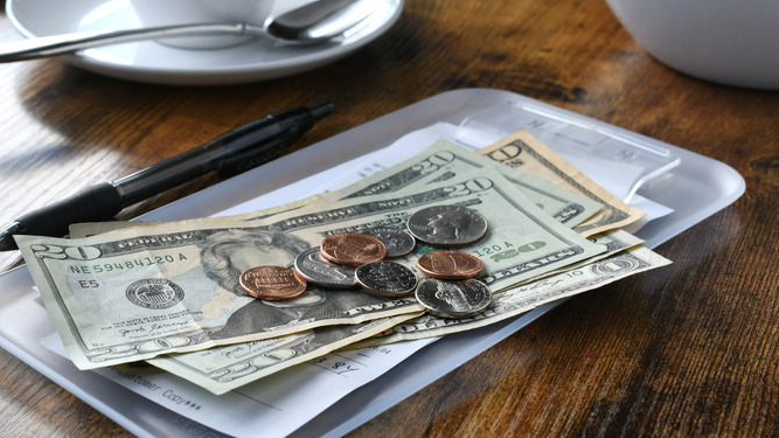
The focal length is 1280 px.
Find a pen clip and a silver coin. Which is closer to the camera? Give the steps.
Pen clip: at (259, 152), depth ~ 41.5 cm
Silver coin: at (447, 226), depth ~ 37.1 cm
Compare the depths: 37.1 < 41.5
Answer: silver coin
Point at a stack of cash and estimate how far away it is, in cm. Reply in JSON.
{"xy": [269, 336], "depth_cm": 32.9}
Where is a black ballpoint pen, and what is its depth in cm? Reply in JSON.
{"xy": [168, 173], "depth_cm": 39.8}
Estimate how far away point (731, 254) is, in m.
0.378
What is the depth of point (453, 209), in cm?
37.9
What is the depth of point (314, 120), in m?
0.434
